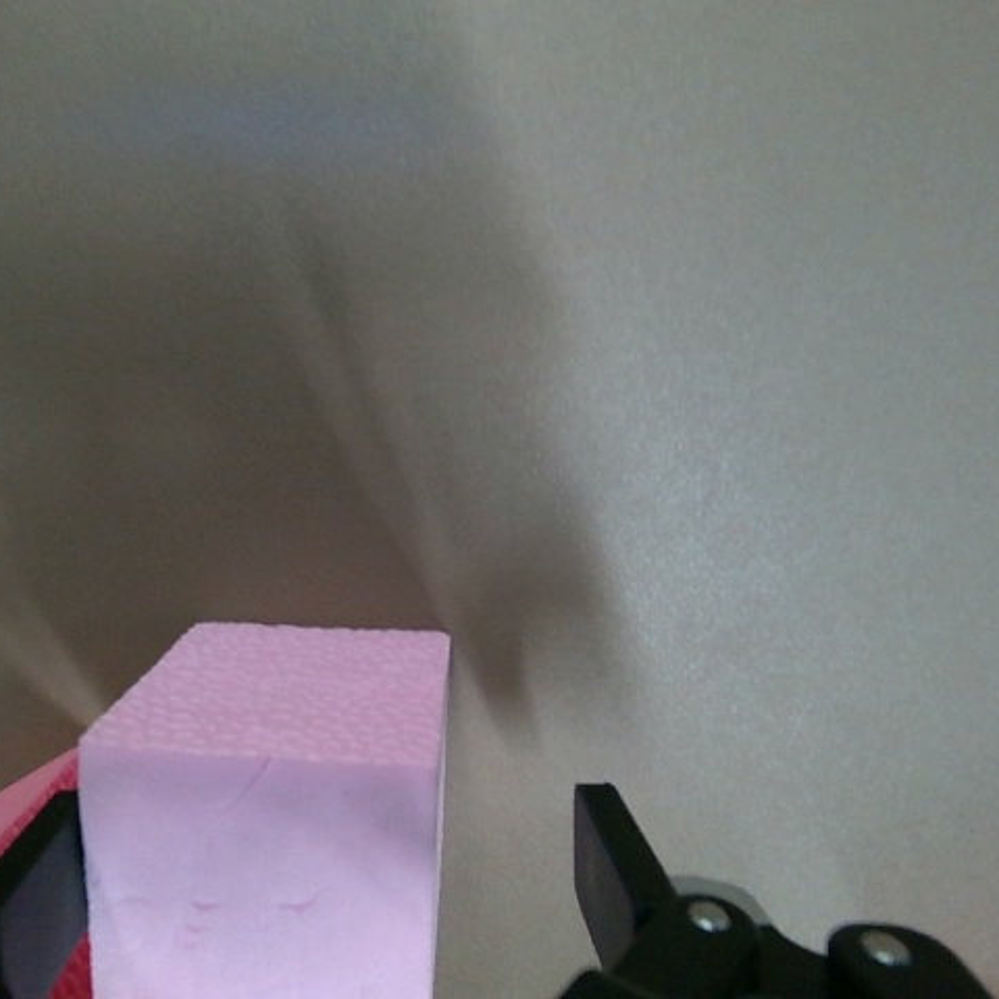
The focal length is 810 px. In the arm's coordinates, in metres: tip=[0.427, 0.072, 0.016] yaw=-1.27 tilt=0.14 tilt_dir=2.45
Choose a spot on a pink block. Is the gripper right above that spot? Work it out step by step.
Pink block: pixel (273, 814)
Where the gripper would land: (338, 796)
Error right in the picture ≈ -0.004 m
Error up in the picture ≈ 0.019 m (measured parallel to the ground, though from here the point appears below the landing spot)
Picture right, in the arm's axes = (cos(yaw), sin(yaw)) = (cos(-1.27), sin(-1.27)) = (0.296, -0.955)
Picture up, in the arm's axes = (-sin(yaw), cos(yaw)) = (0.955, 0.296)
Move = error right × picture right + error up × picture up = -0.004 × (0.296, -0.955) + 0.019 × (0.955, 0.296) = (0.017, 0.009) m
Target = tip + move = (0.427, 0.072) + (0.017, 0.009) = (0.444, 0.081) m
Distance to move = √(0.017² + 0.009²) = 0.019 m
Lined up (within 0.02 m)? 0.019 < 0.02, so yes
